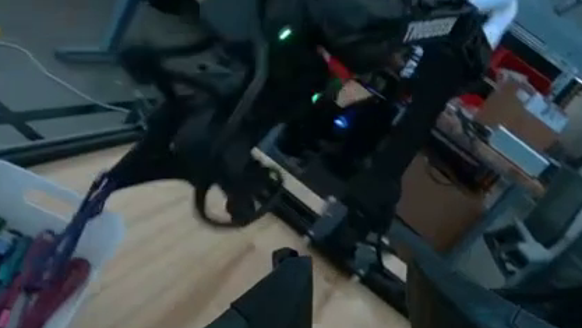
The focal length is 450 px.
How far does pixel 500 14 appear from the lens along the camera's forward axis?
206.1cm

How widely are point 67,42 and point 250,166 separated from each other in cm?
343.5

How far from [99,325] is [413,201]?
83.27 inches

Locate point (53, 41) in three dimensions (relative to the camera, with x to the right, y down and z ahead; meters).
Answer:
(-1.588, -0.819, 3.226)

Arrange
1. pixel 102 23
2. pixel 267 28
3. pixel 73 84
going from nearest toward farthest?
pixel 267 28 < pixel 73 84 < pixel 102 23

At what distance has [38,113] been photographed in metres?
2.507

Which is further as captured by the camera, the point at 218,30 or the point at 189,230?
the point at 189,230

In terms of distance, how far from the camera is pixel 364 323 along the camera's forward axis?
0.689 m

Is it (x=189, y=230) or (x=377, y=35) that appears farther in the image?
(x=189, y=230)

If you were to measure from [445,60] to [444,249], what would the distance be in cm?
197.5

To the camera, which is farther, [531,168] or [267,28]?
[531,168]

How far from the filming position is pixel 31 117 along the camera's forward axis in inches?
96.37

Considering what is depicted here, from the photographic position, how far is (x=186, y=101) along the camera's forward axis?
372 mm

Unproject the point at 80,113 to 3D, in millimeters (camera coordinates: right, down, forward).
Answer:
(-1207, -283, 2722)

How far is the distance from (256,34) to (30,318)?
0.297 m

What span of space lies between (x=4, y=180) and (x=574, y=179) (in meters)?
3.206

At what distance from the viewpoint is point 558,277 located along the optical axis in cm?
209.7

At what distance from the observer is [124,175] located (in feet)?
1.319

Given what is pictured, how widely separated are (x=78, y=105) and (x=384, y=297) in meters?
2.521

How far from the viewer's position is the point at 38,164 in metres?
0.588

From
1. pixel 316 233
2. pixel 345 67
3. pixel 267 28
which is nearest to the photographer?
pixel 267 28

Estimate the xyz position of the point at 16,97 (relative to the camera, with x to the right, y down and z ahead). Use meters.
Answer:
(-1.456, -0.350, 2.540)

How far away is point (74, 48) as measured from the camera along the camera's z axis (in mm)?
3285
